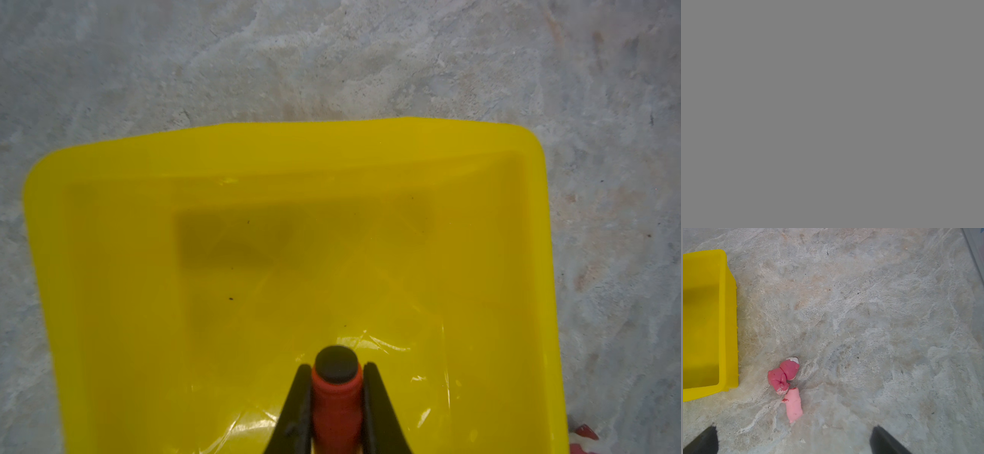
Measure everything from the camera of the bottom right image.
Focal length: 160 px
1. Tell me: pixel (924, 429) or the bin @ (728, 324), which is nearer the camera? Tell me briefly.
The bin @ (728, 324), it seems.
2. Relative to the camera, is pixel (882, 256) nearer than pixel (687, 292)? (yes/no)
No
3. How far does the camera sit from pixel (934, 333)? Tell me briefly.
35.7 centimetres.
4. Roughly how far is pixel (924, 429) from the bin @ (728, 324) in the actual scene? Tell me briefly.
Roughly 35.6 centimetres in a straight line.
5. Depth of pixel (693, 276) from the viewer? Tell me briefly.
Roughly 27.5 centimetres.
